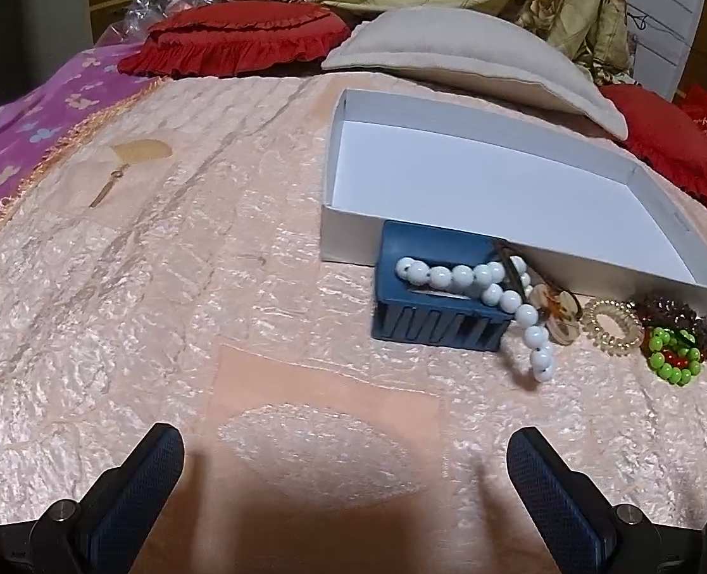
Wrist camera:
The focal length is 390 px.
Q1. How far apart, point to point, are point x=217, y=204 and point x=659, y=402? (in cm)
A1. 28.8 cm

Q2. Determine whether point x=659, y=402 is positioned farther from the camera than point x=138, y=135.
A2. no

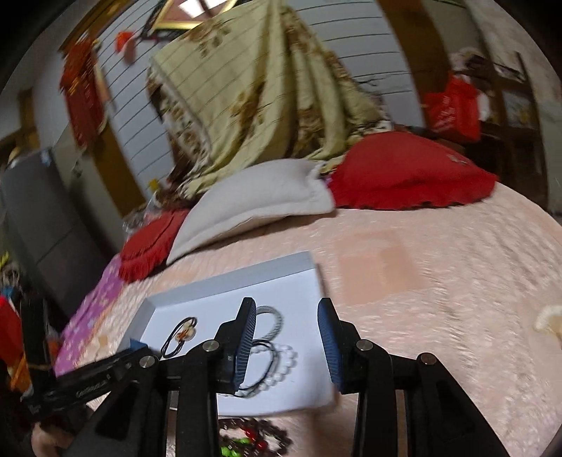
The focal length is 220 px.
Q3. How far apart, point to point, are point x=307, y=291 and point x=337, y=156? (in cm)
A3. 80.8 cm

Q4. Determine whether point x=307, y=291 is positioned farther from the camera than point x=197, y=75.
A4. no

